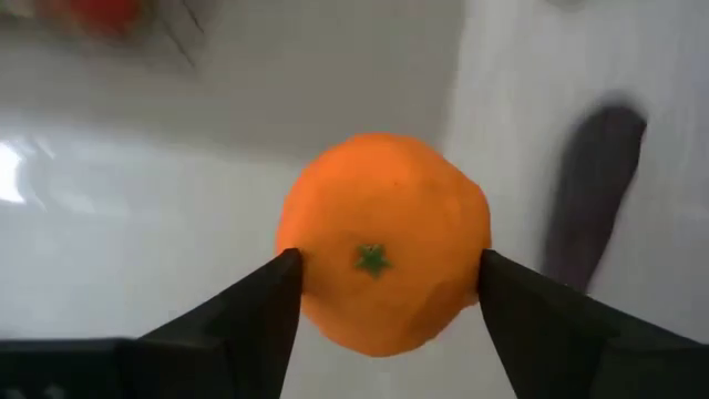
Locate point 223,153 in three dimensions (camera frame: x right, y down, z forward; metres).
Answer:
(-0.094, -0.034, 0.250)

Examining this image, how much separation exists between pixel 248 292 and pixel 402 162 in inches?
2.22

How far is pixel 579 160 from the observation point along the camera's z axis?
0.211 m

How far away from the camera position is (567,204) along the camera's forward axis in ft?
0.693

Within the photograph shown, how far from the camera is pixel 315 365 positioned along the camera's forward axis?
0.231 m

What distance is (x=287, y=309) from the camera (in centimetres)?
8.9

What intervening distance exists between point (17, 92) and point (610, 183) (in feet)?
1.335

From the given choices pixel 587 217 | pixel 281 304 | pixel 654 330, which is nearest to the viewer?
pixel 654 330

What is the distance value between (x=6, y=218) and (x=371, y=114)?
10.55 inches

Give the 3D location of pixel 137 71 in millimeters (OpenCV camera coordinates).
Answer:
(-161, -96, 260)

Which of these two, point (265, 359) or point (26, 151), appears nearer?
point (265, 359)

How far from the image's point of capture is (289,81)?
254mm

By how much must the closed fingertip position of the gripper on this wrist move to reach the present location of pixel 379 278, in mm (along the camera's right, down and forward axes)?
(-4, 1, -13)

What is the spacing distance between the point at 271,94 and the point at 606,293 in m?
0.261

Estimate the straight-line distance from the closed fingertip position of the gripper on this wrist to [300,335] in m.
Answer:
0.149

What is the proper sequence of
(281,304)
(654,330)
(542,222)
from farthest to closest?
(542,222)
(281,304)
(654,330)

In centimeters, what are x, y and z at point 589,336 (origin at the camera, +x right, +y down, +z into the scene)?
(4.0, 2.3, 6.1)

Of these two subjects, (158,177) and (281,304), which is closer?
(281,304)

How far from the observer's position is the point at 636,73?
0.805 ft

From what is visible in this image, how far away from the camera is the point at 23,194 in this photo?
0.829 feet

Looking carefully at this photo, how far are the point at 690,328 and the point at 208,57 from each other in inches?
14.62

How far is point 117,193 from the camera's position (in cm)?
25.0

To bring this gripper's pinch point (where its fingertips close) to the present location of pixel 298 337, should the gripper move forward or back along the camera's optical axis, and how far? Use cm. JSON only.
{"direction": "forward", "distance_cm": 12.4}

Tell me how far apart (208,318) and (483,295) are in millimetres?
71

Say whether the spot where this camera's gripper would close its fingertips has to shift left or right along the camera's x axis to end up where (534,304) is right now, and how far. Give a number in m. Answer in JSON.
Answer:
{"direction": "right", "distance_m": 0.028}

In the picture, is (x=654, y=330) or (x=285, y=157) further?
(x=285, y=157)

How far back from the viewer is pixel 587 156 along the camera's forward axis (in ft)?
0.687
